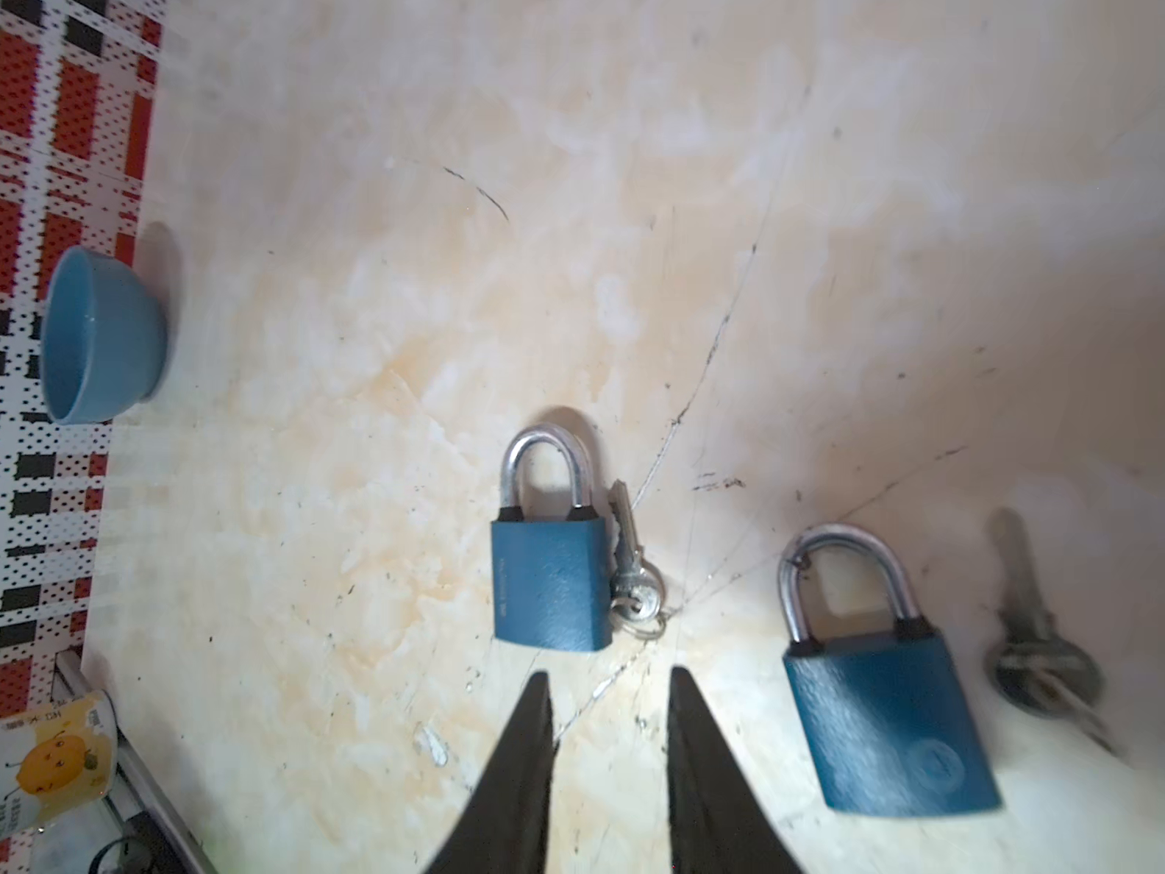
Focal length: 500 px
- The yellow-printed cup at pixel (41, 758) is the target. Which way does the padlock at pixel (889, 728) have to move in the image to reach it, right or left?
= left
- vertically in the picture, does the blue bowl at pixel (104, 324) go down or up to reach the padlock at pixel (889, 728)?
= down
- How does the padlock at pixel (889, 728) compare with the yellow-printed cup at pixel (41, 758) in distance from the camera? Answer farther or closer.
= closer
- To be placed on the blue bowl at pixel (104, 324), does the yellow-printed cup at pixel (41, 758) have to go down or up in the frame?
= up
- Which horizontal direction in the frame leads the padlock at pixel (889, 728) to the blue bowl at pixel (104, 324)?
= left
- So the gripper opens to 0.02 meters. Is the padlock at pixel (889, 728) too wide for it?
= Yes.
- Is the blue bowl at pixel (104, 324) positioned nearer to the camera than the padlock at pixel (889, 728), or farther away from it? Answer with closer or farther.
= farther
